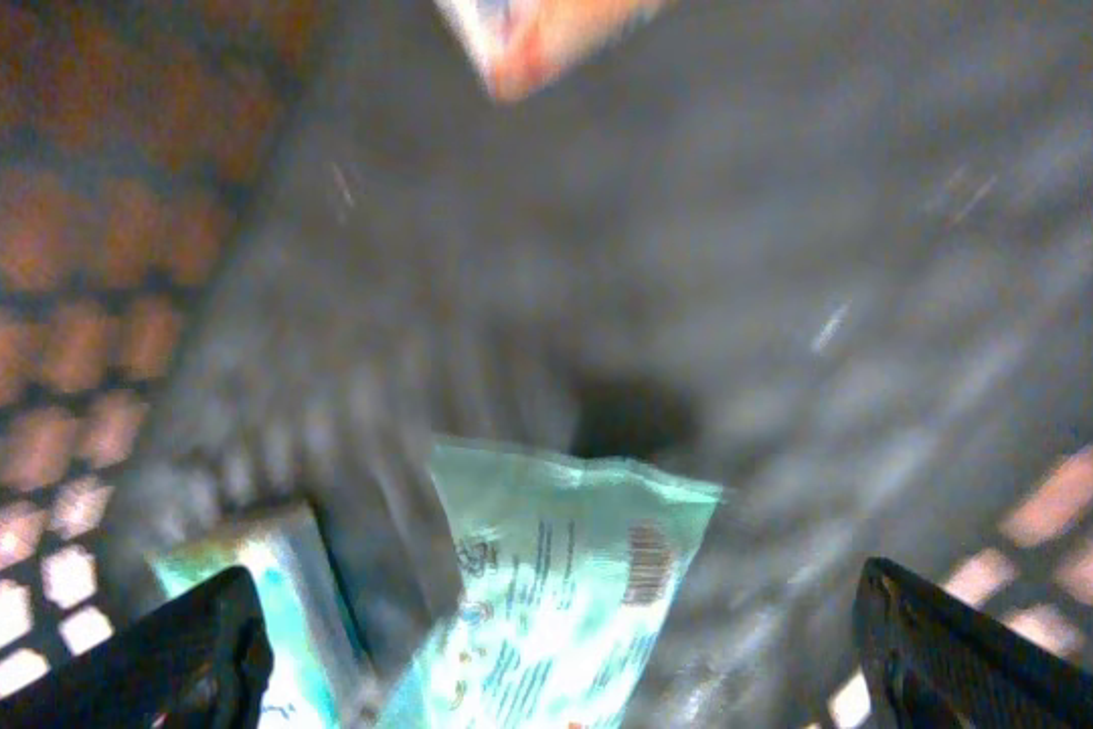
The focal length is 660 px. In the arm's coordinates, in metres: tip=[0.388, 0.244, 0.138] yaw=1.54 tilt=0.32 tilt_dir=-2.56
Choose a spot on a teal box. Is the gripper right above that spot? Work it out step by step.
Teal box: at (288, 578)
Where the gripper would land: (630, 401)
Gap right in the picture ≈ -0.107 m
Gap up in the picture ≈ -0.058 m
Picture right, in the arm's axes = (cos(yaw), sin(yaw)) = (cos(1.54), sin(1.54)) = (0.031, 1.000)
Picture up, in the arm's axes = (-sin(yaw), cos(yaw)) = (-1.000, 0.031)
Move = gap right * picture right + gap up * picture up = -0.107 * (0.031, 1.000) + (-0.058) * (-1.000, 0.031) = (0.055, -0.109) m
Target = tip + move = (0.388, 0.244) + (0.055, -0.109) = (0.443, 0.135) m
Length of the move = sqrt(0.055^2 + (-0.109)^2) = 0.122 m
Lined up (within 0.02 m)? 0.122 >= 0.02, so no
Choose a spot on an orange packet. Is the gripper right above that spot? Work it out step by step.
Orange packet: at (543, 39)
Where the gripper would land: (630, 401)
Gap right in the picture ≈ -0.027 m
Gap up in the picture ≈ 0.107 m
Picture right, in the arm's axes = (cos(yaw), sin(yaw)) = (cos(1.54), sin(1.54)) = (0.031, 1.000)
Picture up, in the arm's axes = (-sin(yaw), cos(yaw)) = (-1.000, 0.031)
Move = gap right * picture right + gap up * picture up = -0.027 * (0.031, 1.000) + 0.107 * (-1.000, 0.031) = (-0.108, -0.024) m
Target = tip + move = (0.388, 0.244) + (-0.108, -0.024) = (0.280, 0.220) m
Length of the move = sqrt((-0.108)^2 + (-0.024)^2) = 0.111 m
Lined up (within 0.02 m)? 0.111 >= 0.02, so no
